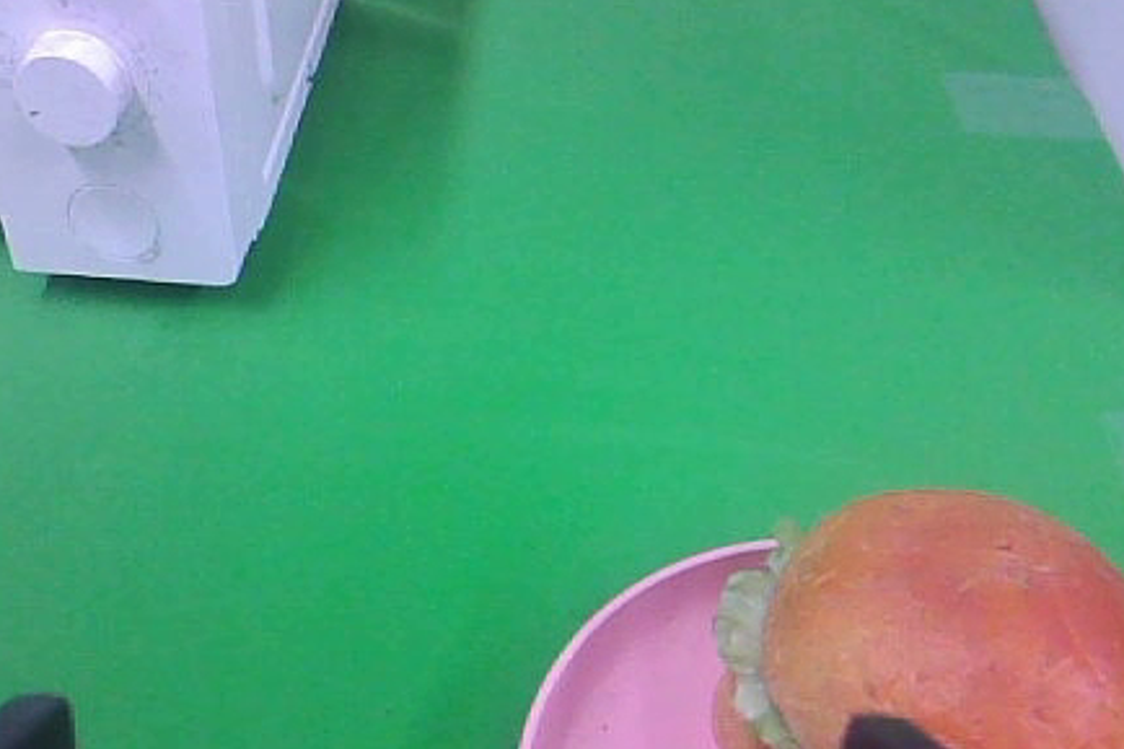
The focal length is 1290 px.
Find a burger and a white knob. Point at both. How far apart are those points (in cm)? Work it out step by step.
Burger: pixel (954, 610), depth ≈ 32.3 cm
White knob: pixel (73, 92), depth ≈ 44.5 cm
Offset in the image plane ≈ 30.3 cm
Depth offset = 44.5 − 32.3 = 12.2 cm
Straight-line distance = √(offset in the image plane² + depth offset²) = √(30.3² + 12.2²) = 32.7 cm
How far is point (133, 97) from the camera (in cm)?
46.3
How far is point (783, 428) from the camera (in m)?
0.507
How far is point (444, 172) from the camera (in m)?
0.608
